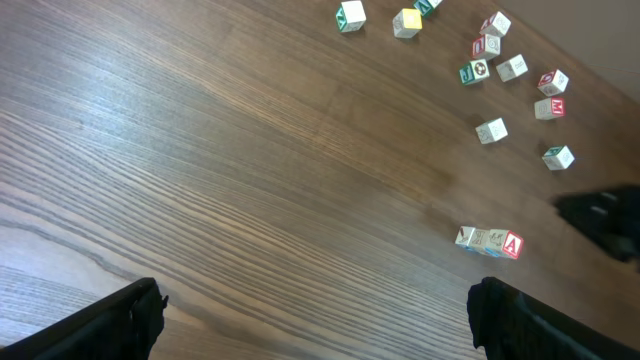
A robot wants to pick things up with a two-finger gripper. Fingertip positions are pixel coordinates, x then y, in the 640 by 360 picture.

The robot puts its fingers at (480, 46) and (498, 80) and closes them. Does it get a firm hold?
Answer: No

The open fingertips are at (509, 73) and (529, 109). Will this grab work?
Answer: No

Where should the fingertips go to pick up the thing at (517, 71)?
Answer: [[500, 50], [515, 90]]

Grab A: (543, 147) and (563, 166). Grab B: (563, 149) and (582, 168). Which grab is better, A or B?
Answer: A

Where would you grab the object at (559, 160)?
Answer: [[537, 149], [567, 171]]

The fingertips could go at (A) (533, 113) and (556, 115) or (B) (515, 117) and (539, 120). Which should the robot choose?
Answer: A

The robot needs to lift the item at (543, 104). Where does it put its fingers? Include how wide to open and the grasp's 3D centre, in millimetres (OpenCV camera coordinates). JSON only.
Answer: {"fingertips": [[543, 96], [547, 124]], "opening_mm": 52, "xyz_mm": [401, -125, 572]}

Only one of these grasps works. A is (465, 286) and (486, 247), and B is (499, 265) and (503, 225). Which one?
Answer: B

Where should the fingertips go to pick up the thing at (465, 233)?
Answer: [[481, 262], [507, 225]]

